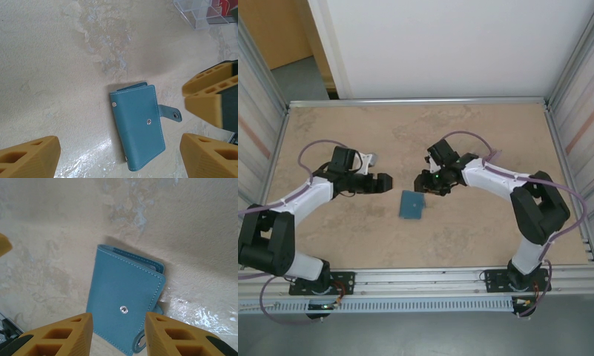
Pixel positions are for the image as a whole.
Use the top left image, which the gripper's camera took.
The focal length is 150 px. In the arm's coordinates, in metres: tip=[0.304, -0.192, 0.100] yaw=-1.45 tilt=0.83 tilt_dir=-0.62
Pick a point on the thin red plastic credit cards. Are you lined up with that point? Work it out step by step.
Thin red plastic credit cards: pixel (219, 9)
Going straight down, the gripper lands at: (73, 126)
Error right in the image ≈ 0.278 m
Error up in the image ≈ 0.224 m
Image right, in the arm's axes = (cos(yaw), sin(yaw)) = (cos(-1.45), sin(-1.45)) = (0.121, -0.993)
Image up, in the arm's axes = (-sin(yaw), cos(yaw)) = (0.993, 0.121)
Move = error right × image right + error up × image up = 0.278 × (0.121, -0.993) + 0.224 × (0.993, 0.121) = (0.256, -0.249) m
Goal = tip + move = (0.304, -0.192) + (0.256, -0.249) = (0.560, -0.441) m
Length of the move = √(0.256² + (-0.249)²) = 0.357 m
Lined up (within 0.02 m)? 0.357 ≥ 0.02, so no
